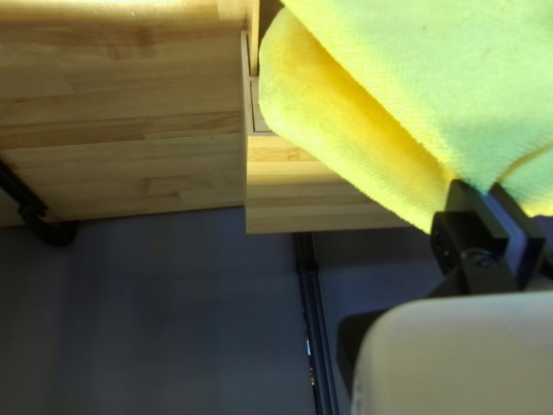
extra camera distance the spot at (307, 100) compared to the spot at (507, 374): 10.0 cm
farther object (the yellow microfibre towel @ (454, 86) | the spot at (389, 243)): the spot at (389, 243)
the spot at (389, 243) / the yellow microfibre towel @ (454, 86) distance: 65.2 cm
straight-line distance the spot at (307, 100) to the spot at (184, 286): 62.7 cm
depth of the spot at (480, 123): 13.1 cm
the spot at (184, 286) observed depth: 73.4 cm
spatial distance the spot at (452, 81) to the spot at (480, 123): 1.7 cm
